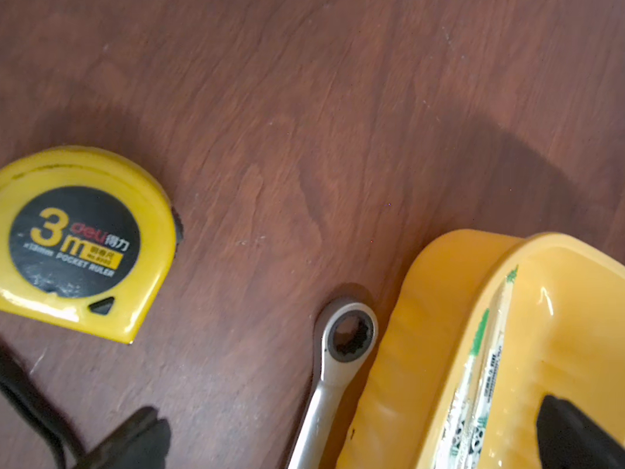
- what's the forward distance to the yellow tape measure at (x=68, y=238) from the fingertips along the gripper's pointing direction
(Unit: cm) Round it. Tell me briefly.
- 4 cm forward.
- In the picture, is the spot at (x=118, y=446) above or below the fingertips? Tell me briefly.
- In the picture, the spot at (x=118, y=446) is below the fingertips.
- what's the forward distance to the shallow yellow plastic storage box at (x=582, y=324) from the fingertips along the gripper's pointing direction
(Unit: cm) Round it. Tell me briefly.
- 12 cm forward.
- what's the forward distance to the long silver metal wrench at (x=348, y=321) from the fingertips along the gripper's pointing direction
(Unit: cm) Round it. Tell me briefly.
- 9 cm forward.
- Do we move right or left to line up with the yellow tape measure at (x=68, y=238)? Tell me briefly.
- The yellow tape measure at (x=68, y=238)? left.
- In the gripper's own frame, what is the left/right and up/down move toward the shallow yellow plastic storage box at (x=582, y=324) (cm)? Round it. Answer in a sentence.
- The gripper should go 14 cm right and 9 cm down.
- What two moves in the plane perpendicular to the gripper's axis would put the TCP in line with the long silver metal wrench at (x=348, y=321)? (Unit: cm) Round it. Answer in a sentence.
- The sideways and vertical offset from the gripper's axis to the long silver metal wrench at (x=348, y=321) is 1 cm left and 6 cm down.
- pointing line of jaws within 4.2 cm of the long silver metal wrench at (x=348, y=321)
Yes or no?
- No.
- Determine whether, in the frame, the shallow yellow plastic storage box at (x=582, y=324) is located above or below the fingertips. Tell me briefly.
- The shallow yellow plastic storage box at (x=582, y=324) appears above the fingertips in the frame.
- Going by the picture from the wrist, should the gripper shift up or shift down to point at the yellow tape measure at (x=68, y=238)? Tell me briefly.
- Up, as the camera sees it.
